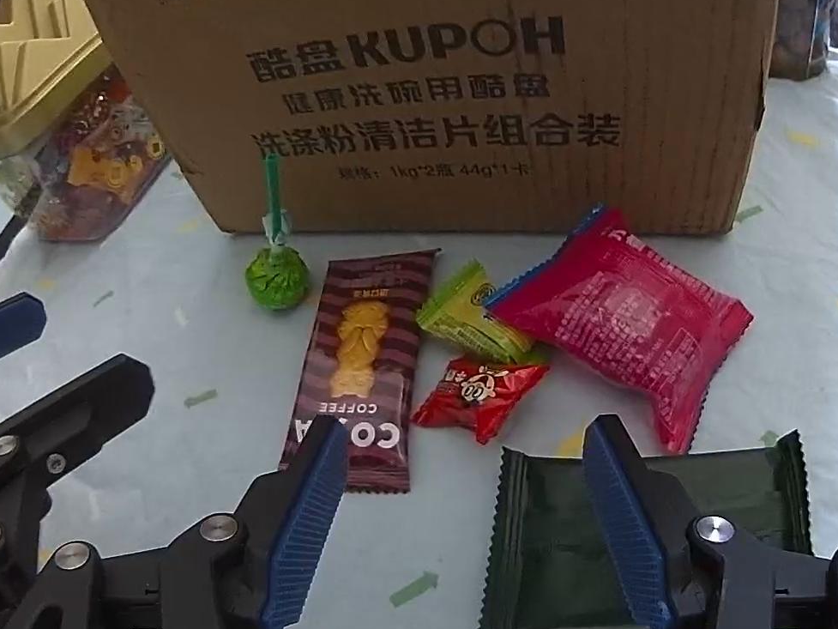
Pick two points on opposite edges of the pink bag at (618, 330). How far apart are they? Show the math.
Physical size ≈ 3.9 cm
Edge pixels: (590, 368), (669, 263)
Size in the image = sqrt((669 - 590)^2 + (368 - 263)^2) = 131 px
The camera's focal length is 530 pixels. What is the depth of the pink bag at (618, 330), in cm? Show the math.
Depth = focal length * physical size / size in the image = 530 * 3.9 / 131 = 15.8 cm
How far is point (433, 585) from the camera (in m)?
0.134
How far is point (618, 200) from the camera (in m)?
0.182
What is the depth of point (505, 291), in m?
0.173
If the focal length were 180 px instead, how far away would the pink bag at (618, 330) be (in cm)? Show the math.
Depth = focal length * physical size / size in the image = 180 * 3.9 / 131 = 5.4 cm
